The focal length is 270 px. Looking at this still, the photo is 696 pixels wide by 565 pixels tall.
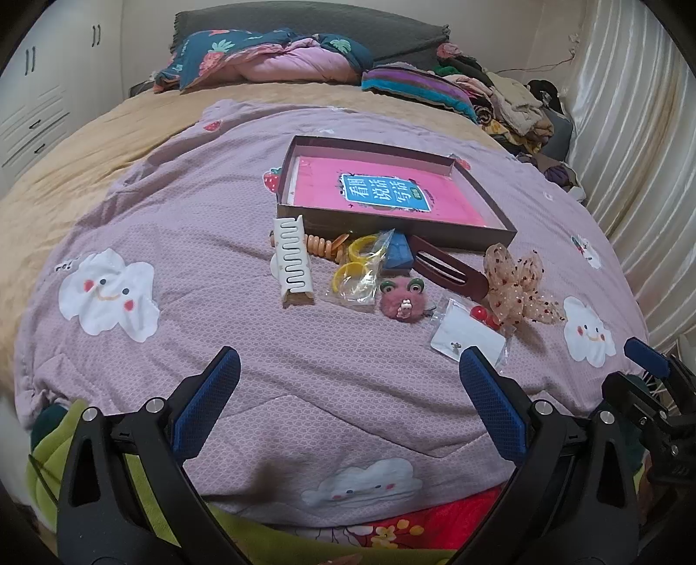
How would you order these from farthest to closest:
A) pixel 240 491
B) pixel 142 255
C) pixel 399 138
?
pixel 399 138 → pixel 142 255 → pixel 240 491

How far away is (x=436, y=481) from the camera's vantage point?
0.605 ft

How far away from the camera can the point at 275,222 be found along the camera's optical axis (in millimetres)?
229

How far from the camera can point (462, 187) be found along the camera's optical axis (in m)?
0.43

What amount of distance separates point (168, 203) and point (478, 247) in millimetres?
417

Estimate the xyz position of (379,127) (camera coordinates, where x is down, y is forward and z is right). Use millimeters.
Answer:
(-379, 600, 81)

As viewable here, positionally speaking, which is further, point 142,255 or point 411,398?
point 142,255

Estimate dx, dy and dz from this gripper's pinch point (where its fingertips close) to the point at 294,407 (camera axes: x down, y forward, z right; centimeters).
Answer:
(5.6, 3.8, -3.6)

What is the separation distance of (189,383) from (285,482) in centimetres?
12.6

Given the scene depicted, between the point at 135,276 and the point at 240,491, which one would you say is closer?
the point at 240,491

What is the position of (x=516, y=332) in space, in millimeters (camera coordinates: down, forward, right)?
(59, 243, 182)

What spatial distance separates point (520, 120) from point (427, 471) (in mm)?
2018

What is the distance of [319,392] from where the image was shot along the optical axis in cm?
17.7

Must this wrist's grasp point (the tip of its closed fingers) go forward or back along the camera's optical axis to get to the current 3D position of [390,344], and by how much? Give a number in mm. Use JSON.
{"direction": "forward", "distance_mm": 80}

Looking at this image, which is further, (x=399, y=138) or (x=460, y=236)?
(x=399, y=138)

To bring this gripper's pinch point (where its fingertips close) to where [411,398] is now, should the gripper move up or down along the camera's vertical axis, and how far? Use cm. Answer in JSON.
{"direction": "down", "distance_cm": 5.6}

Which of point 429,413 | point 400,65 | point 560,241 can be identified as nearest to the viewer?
point 429,413

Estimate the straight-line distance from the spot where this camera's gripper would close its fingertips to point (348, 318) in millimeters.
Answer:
94

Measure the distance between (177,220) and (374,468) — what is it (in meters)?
0.33

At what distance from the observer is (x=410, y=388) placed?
0.612ft

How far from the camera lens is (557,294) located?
296 millimetres

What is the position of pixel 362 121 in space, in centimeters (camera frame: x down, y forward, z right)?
(-39.9, 60.6, 3.8)

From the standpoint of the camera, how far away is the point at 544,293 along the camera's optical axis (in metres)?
0.29

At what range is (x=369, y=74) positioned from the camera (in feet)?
3.39

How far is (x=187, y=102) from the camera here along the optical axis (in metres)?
0.74

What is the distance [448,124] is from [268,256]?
3.102 feet

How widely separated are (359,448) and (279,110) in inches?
27.71
